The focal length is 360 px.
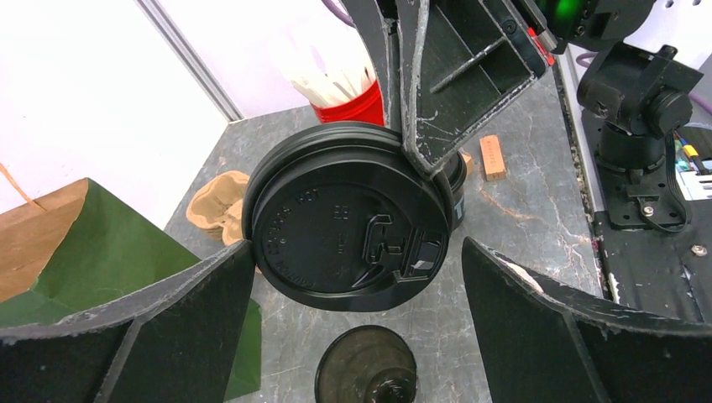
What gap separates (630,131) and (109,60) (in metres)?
0.805

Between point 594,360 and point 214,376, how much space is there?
3.90 inches

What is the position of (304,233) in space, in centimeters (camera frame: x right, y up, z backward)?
(-2.2, -1.2, -14.1)

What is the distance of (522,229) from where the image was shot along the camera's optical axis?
0.427 m

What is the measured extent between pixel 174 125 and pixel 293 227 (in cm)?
74.9

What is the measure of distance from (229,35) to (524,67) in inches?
29.12

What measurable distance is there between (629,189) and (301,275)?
0.404m

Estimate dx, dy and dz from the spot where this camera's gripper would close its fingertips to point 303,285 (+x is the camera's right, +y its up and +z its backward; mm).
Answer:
(-23, -17, -4)

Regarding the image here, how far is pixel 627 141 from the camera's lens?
15.13 inches

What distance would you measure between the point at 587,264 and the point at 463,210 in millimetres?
141

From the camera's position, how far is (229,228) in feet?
1.628

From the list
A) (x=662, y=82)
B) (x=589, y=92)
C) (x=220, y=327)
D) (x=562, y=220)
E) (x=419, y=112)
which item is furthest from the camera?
(x=562, y=220)

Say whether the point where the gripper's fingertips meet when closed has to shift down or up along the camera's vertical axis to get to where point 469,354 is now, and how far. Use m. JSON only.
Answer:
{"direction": "down", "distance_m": 0.134}

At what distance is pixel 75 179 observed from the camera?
1.933 feet

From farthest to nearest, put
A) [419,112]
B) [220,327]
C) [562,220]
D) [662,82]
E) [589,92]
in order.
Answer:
[562,220]
[589,92]
[662,82]
[419,112]
[220,327]

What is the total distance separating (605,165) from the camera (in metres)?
0.421

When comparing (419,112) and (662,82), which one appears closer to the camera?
(419,112)

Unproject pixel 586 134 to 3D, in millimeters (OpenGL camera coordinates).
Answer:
(293, 89, -469)

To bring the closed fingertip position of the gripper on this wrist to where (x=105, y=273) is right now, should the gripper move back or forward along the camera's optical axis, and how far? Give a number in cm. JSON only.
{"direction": "forward", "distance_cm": 13.4}

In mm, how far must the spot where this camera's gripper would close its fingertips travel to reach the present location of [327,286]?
22

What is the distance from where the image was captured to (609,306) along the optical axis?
0.265 feet

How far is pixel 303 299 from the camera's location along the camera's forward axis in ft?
0.517

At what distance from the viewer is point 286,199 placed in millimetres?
132

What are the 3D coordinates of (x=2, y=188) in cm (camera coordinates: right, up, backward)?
(-50.5, 2.0, -50.5)

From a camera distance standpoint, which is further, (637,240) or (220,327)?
(637,240)

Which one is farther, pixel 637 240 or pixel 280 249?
pixel 637 240

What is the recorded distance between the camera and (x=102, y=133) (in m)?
0.631
